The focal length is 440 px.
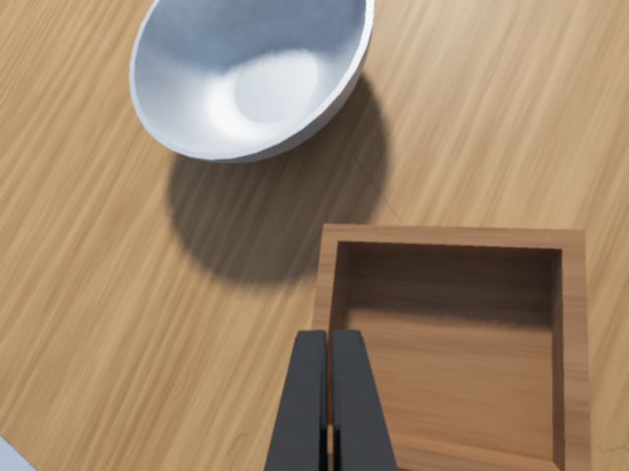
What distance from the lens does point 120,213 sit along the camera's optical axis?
10.40 inches

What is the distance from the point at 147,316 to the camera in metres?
0.239

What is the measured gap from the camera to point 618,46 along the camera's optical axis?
195mm

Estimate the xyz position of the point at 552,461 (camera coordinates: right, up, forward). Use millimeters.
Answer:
(87, -83, 162)

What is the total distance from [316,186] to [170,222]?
0.088 m

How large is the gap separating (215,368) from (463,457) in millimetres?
121

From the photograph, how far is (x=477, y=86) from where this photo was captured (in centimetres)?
21.2

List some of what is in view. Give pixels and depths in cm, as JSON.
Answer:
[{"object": "bowl", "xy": [246, 73], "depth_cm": 25.5}, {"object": "tray", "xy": [466, 340], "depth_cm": 18.2}]

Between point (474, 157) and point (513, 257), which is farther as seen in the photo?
point (474, 157)

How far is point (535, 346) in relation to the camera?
17.3cm

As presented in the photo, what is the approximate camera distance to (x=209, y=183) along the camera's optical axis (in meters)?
0.248

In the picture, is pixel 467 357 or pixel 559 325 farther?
pixel 467 357

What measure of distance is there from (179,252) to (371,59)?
0.484 feet

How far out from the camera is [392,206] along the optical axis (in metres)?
0.210

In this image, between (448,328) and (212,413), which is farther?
(212,413)

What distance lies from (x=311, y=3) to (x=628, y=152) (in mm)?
171

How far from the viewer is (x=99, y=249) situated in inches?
10.32

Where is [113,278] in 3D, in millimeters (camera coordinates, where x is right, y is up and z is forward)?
(-116, -25, 253)
